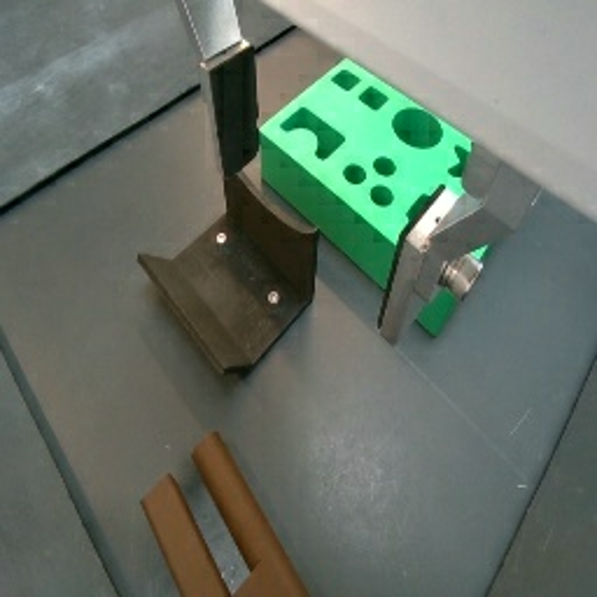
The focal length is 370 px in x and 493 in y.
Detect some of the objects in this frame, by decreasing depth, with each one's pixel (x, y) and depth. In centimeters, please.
green block with holes: [353, 155], 36.2 cm
black metal bracket: [241, 283], 34.6 cm
brown plastic part: [190, 560], 23.1 cm
brown plastic part: [274, 574], 22.9 cm

